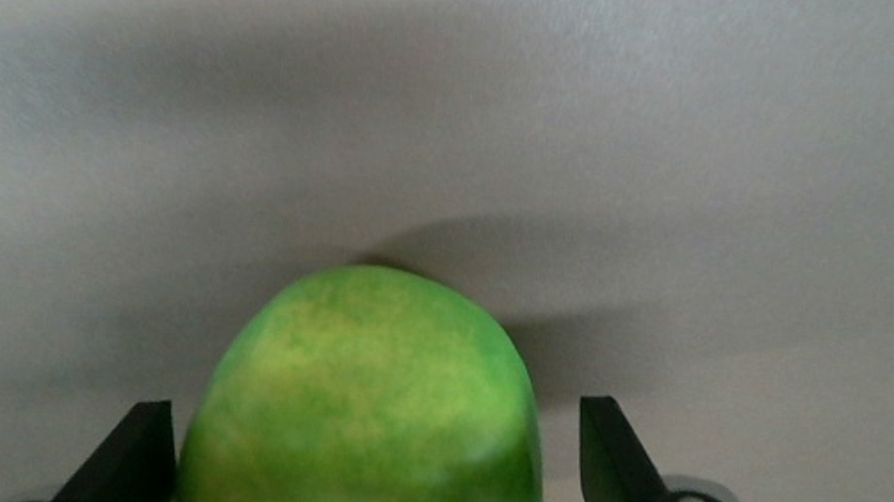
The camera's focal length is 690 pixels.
Input: Measure how far the apple @ <360, 444> is from the gripper's fingertips. Use centimeters. Return JSON.
Output: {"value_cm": 4.1}
